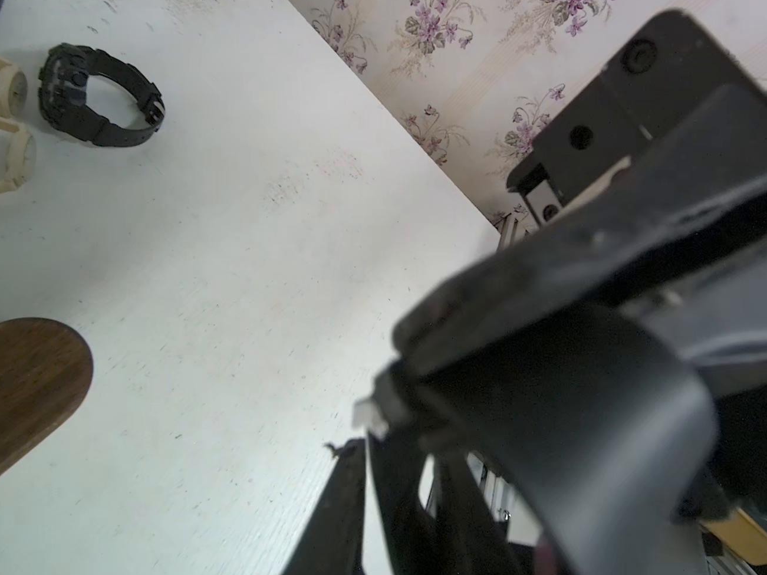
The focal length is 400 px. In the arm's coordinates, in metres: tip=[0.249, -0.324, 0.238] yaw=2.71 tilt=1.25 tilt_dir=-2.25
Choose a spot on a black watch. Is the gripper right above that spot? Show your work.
Black watch: pixel (73, 63)
Spot straight below the gripper: (173, 535)
Gap right in the image ≈ -0.164 m
Gap up in the image ≈ 0.244 m
Image right, in the arm's axes = (cos(yaw), sin(yaw)) = (cos(2.71), sin(2.71)) = (-0.908, 0.418)
Image up, in the arm's axes = (-sin(yaw), cos(yaw)) = (-0.418, -0.908)
Move = gap right * image right + gap up * image up = -0.164 * (-0.908, 0.418) + 0.244 * (-0.418, -0.908) = (0.047, -0.290) m
Goal = tip + move = (0.249, -0.324) + (0.047, -0.290) = (0.296, -0.614) m
Distance to move = sqrt(0.047^2 + (-0.290)^2) = 0.294 m
Lined up (within 0.02 m)? 0.294 >= 0.02, so no
